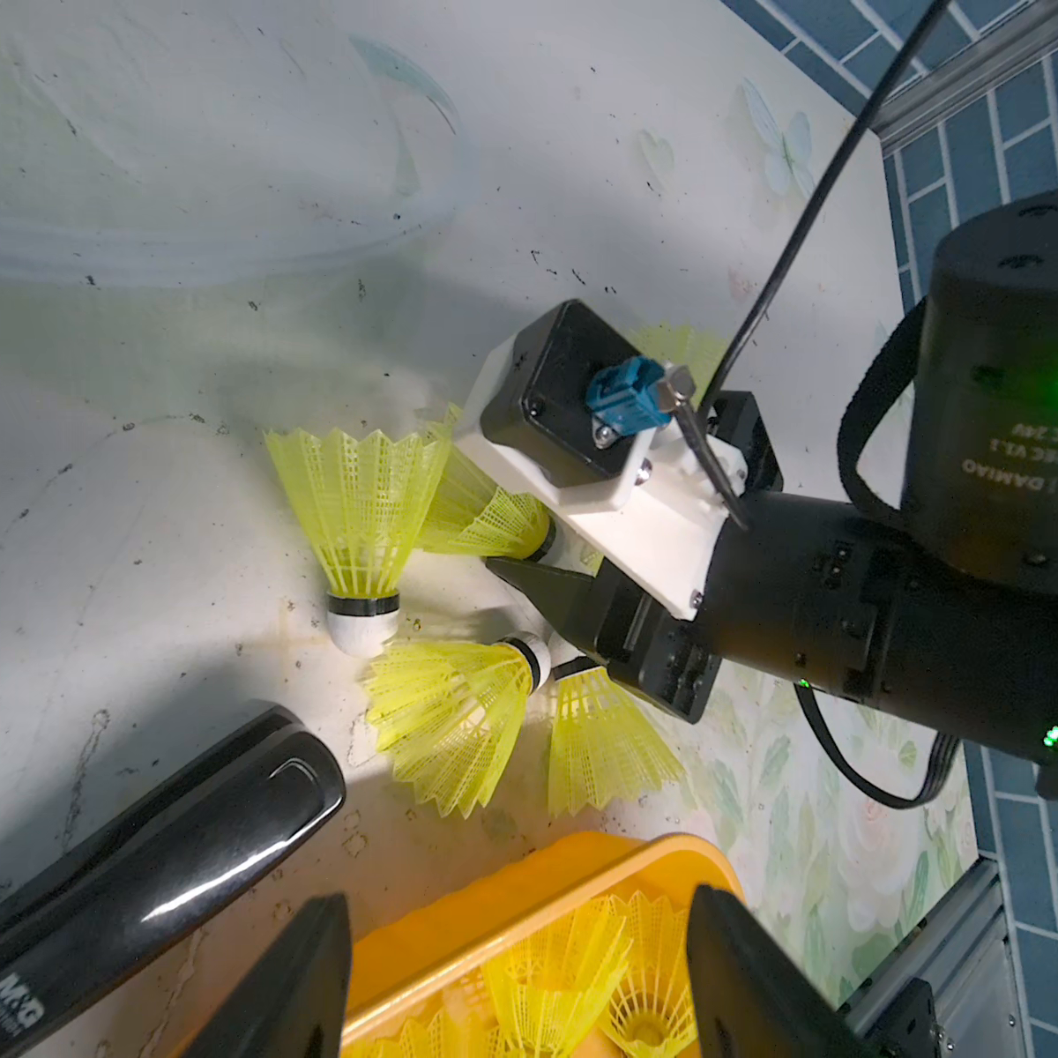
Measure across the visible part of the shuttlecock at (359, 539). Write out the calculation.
Real size ≈ 7.3 cm
Edge pixels: (359, 440), (360, 655)
Size in the image = √((360 - 359)² + (655 - 440)²) = 215 px
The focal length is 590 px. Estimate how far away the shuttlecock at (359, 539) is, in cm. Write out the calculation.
Depth = focal length · real size / size in the image = 590 · 7.3 / 215 = 20.0 cm
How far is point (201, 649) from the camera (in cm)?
20.3
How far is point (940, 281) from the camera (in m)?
0.103
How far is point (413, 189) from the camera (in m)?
0.273
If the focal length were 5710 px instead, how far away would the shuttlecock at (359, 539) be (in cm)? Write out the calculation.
Depth = focal length · real size / size in the image = 5710 · 7.3 / 215 = 193.9 cm
